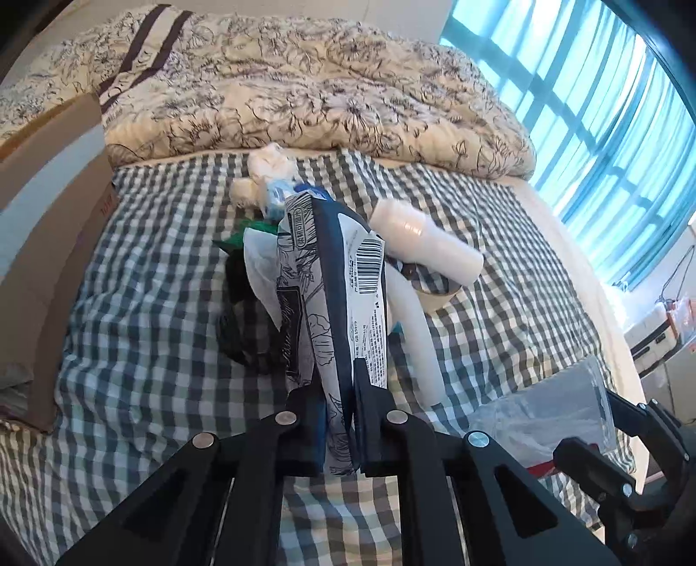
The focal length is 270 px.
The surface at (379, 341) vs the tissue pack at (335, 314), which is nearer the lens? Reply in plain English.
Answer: Measured from the camera, the closer of the surface at (379, 341) and the tissue pack at (335, 314) is the tissue pack at (335, 314).
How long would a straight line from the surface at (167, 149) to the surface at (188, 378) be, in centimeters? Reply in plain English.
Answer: The straight-line distance between the surface at (167, 149) and the surface at (188, 378) is 33.0 cm.
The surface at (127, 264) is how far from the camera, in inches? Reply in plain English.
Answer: From where the picture was taken, the surface at (127, 264) is about 7.1 in away.
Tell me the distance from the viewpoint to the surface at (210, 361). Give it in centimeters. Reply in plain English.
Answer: The depth of the surface at (210, 361) is 16.0 cm.
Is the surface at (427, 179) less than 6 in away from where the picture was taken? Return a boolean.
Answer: false
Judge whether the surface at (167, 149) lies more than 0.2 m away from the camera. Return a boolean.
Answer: true
